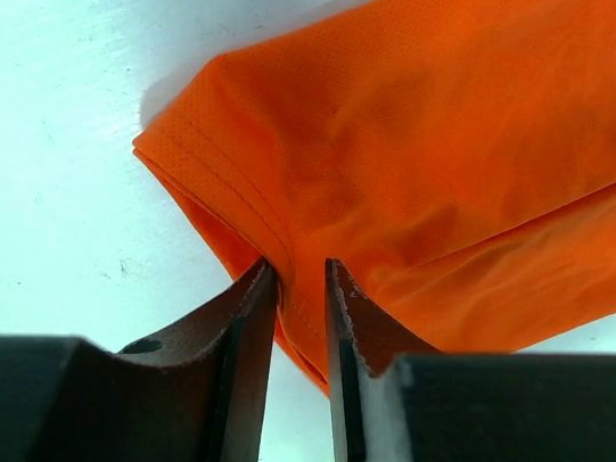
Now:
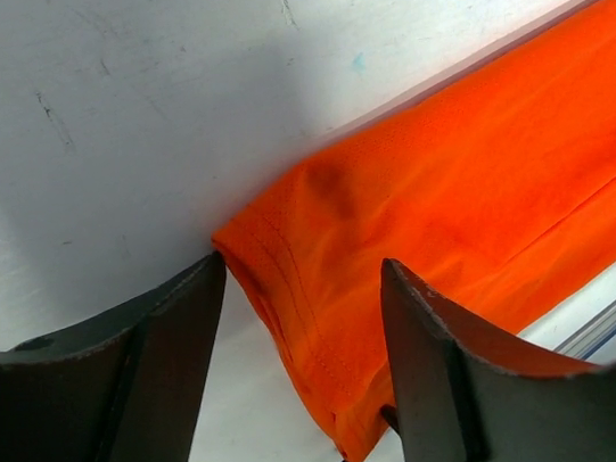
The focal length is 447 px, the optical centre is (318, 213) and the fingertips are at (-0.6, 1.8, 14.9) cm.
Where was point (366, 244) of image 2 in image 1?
[320, 168]
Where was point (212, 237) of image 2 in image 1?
[134, 146]
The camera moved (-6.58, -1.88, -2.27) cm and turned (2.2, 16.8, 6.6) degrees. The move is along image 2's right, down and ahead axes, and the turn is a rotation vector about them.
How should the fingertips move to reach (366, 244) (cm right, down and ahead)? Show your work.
Same point in image 1: (320, 168)
Lens distortion: small
With the camera's turn undone = (320, 168) rotated by (-2.2, -16.8, -6.6) degrees = (181, 192)
Parallax in x = 181 - 366 = -185 px
Pixels from centre = 181 - 318 = -137 px
Depth = (focal length * move right - pixels from centre * move ahead) / parallax = (447 * (-6.58) - (-137) * (-2.27)) / (-185) = (-2941.26 - 310.99) / (-185) = -3252.25 / (-185) = 17.6 cm
Right of the camera = (x - centre x) * depth / focal length = (366 - 318) * 17.6 / 447 = 1.9 cm
Down from the camera = (y - centre y) * depth / focal length = (244 - 213) * 17.6 / 447 = 1.2 cm
Offset = (right, down, depth) - fingertips = (1.9, 1.2, 17.6) - (-0.6, 1.8, 14.9) = (2.5, -0.6, 2.7) cm
Would closing now pinch that exact spot? no
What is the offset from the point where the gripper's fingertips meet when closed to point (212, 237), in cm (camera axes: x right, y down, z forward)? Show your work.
Same point in image 1: (134, 146)
Lens distortion: small
With the camera's turn undone = (134, 146) rotated by (-2.2, -16.8, -6.6) degrees = (-52, 186)
Parallax in x = -52 - 212 = -264 px
Pixels from centre = -52 - 318 = -370 px
Depth = (focal length * move right - pixels from centre * move ahead) / parallax = (447 * (-6.58) - (-370) * (-2.27)) / (-264) = (-2941.26 - 839.9) / (-264) = -3781.16 / (-264) = 14.3 cm
Right of the camera = (x - centre x) * depth / focal length = (212 - 318) * 14.3 / 447 = -3.4 cm
Down from the camera = (y - centre y) * depth / focal length = (237 - 213) * 14.3 / 447 = 0.8 cm
Offset = (right, down, depth) - fingertips = (-3.4, 0.8, 14.3) - (-0.6, 1.8, 14.9) = (-2.8, -1.0, -0.6) cm
Would closing now pinch that exact spot? maybe
